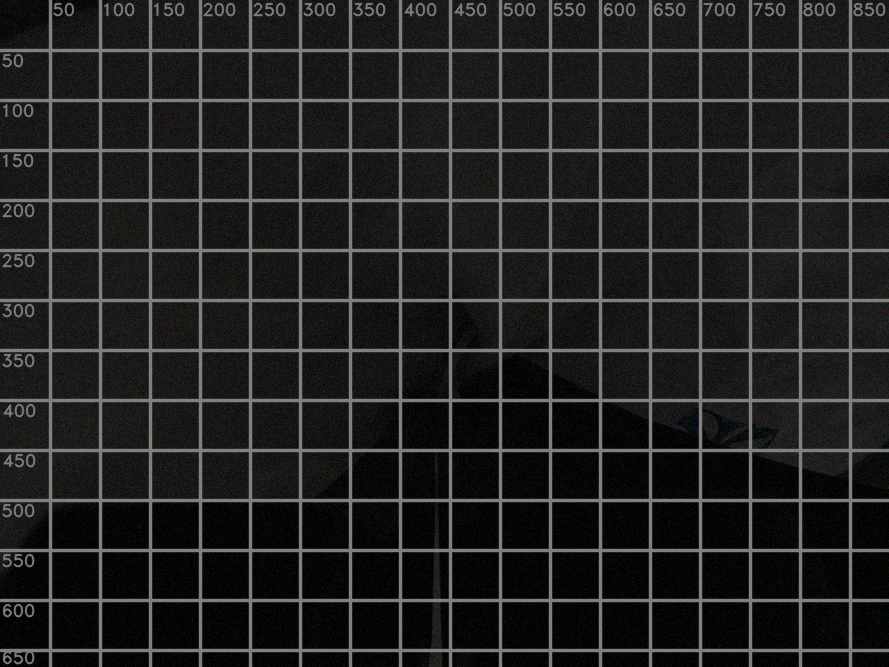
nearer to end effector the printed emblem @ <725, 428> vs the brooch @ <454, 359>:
The brooch.
